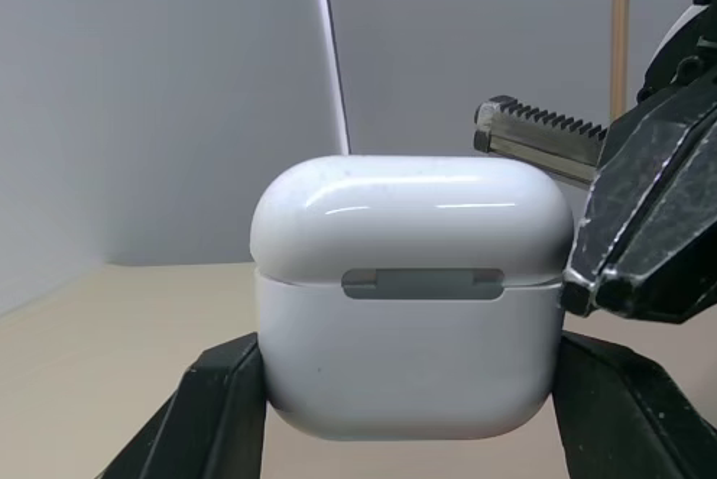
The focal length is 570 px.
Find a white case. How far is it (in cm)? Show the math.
Location: (411, 298)
Edge pixels: (258, 298), (558, 298)
Apparent size = 558 − 258 = 300 px
Physical size ≈ 4.4 cm
Distance = focal length × physical size ÷ apparent size = 570 × 4.4 ÷ 300 = 8.4 cm
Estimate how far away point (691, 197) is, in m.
0.070
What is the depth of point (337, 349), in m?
0.086
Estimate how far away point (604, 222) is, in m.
0.073
